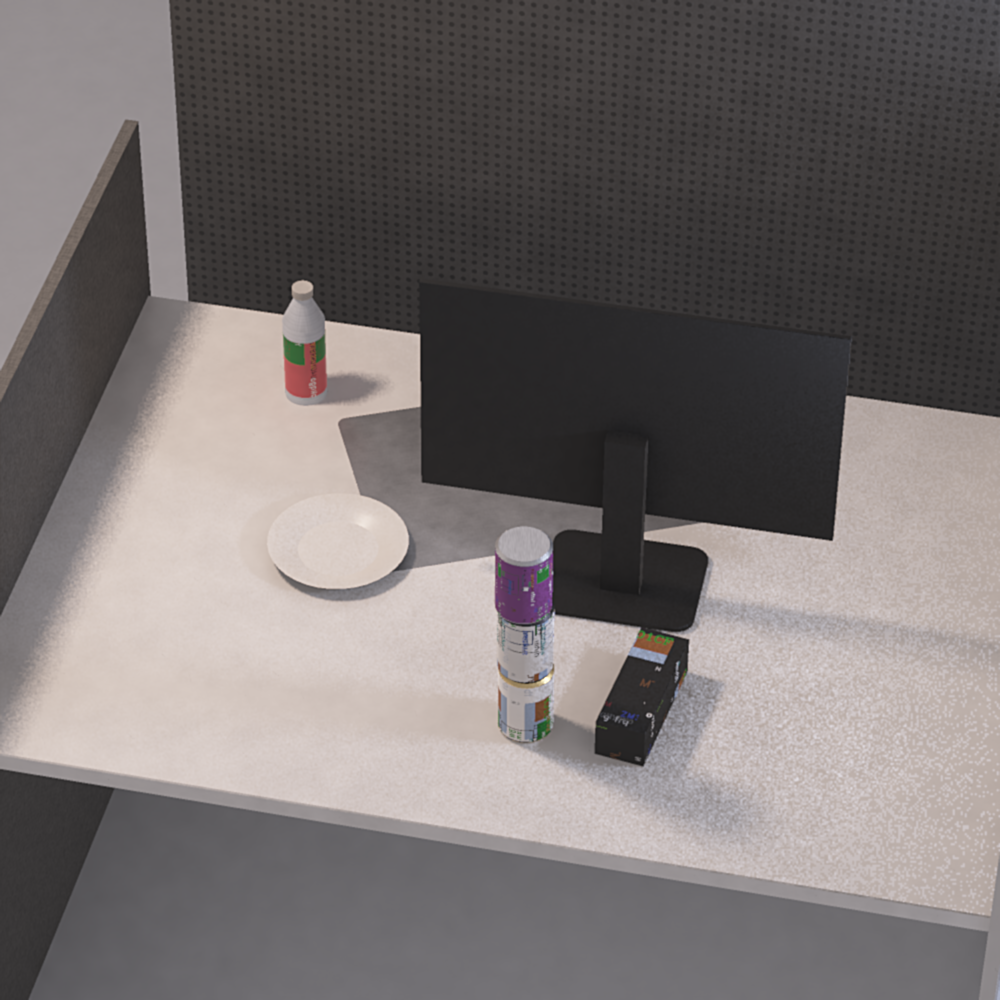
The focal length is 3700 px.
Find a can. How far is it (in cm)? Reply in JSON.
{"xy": [523, 575], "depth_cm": 470.5}
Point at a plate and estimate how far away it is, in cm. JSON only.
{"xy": [337, 541], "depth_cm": 520.2}
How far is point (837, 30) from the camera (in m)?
5.34
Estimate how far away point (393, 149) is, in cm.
565.2
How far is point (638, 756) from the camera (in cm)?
487.4
